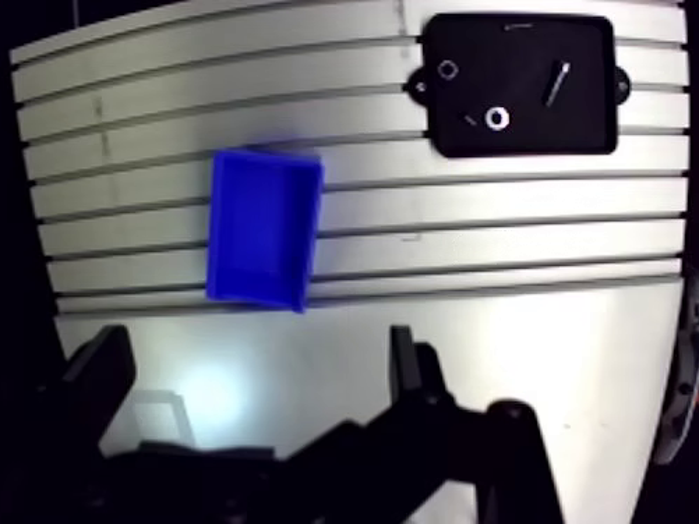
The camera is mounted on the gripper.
Say how far the spot at pixel (165, 390) is from the spot at pixel (137, 38). Use cm.
About 43.1 centimetres, straight-line.

How far do you reckon the spot at pixel (604, 259) is from the spot at pixel (196, 59), in cm?
Just about 50.9 centimetres.

Find the depth of the spot at pixel (335, 376). Use cm.
The spot at pixel (335, 376) sits about 62.3 centimetres away.

What depth would a depth sensor at the camera report for the spot at pixel (137, 38), in cm?
The depth is 51.8 centimetres.

Distance of the spot at pixel (604, 259) from the lens, in cm?
The camera is 57.3 centimetres from the spot at pixel (604, 259).

